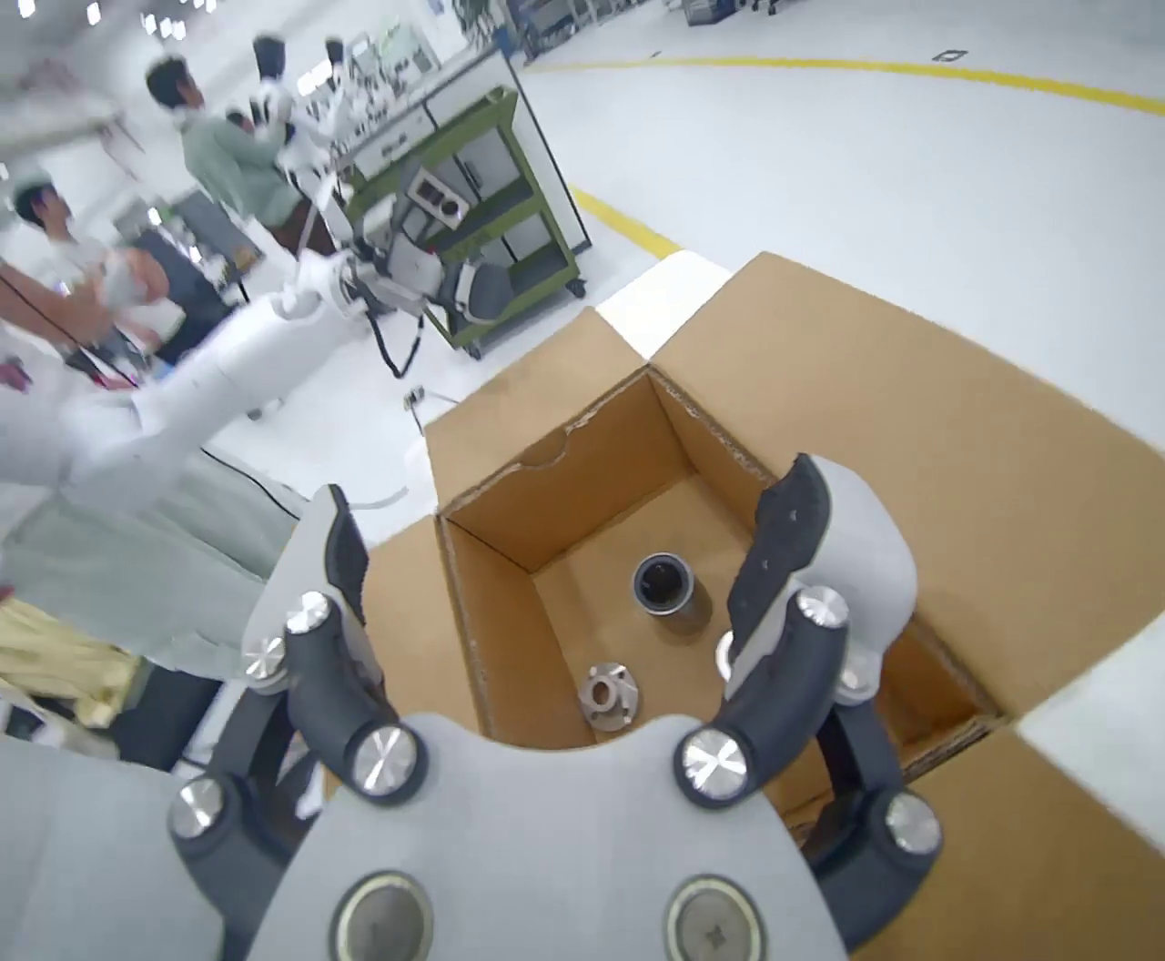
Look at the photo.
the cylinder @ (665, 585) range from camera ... 369 millimeters
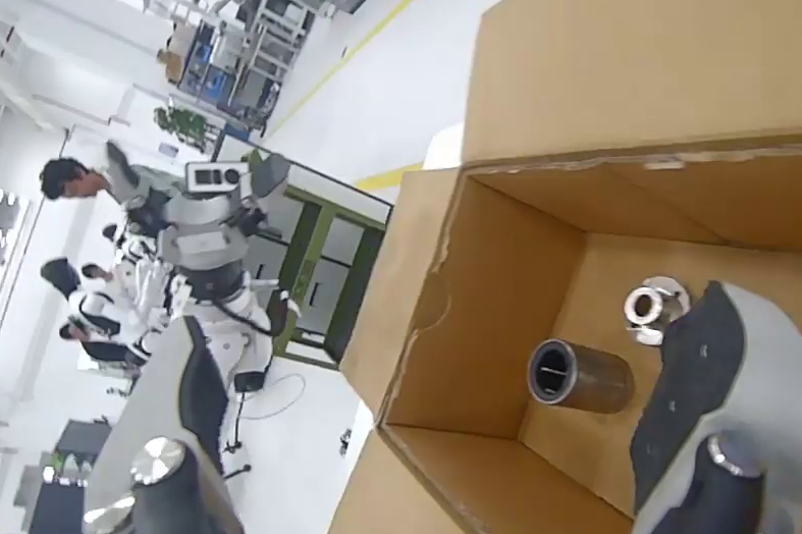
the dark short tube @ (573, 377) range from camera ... 364 millimeters
